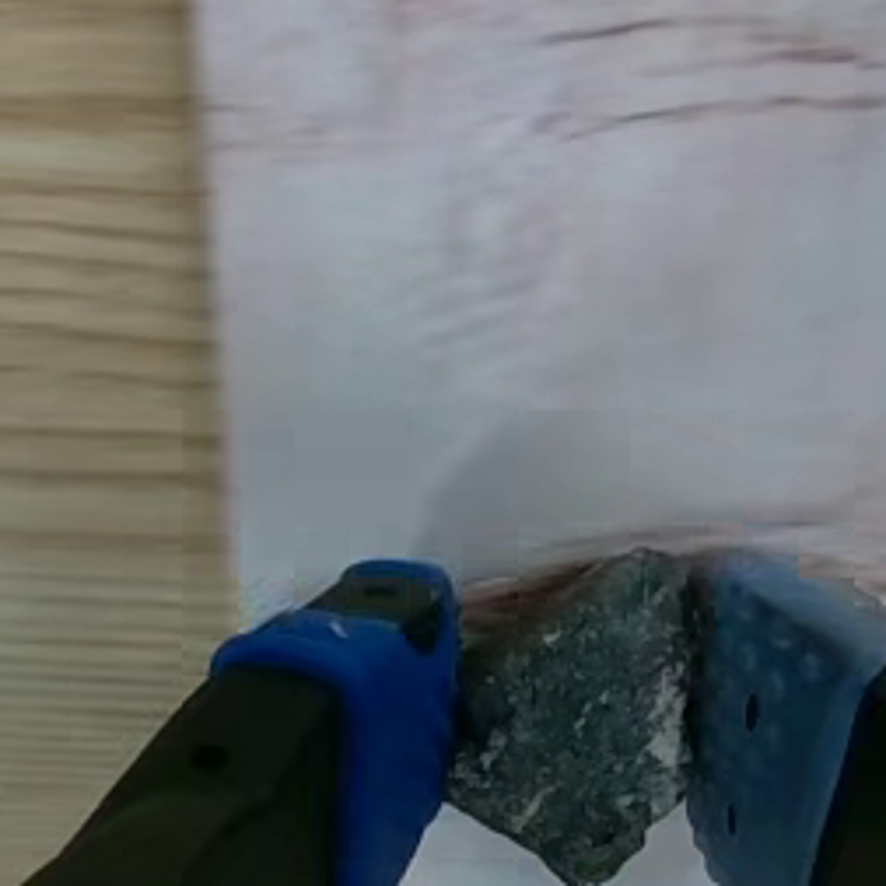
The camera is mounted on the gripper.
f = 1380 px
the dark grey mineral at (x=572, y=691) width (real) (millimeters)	21
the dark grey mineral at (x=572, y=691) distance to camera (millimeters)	127
